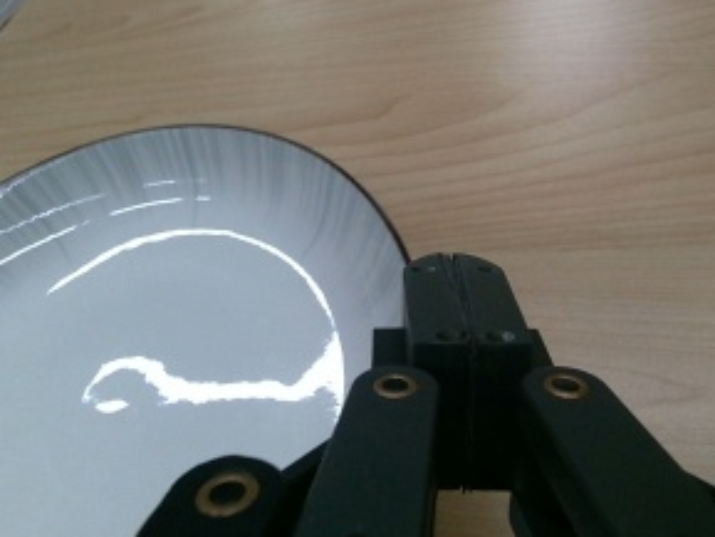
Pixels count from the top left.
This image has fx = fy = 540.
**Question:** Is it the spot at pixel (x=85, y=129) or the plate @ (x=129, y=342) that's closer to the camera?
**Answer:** the plate @ (x=129, y=342)

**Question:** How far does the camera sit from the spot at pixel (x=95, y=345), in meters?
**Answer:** 0.179 metres

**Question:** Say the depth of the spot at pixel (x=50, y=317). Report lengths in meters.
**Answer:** 0.185 metres

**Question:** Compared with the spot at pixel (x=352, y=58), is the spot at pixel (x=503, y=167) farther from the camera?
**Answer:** no

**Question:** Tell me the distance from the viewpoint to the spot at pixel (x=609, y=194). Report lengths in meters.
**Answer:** 0.183 metres

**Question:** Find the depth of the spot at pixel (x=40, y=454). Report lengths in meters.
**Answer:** 0.164 metres

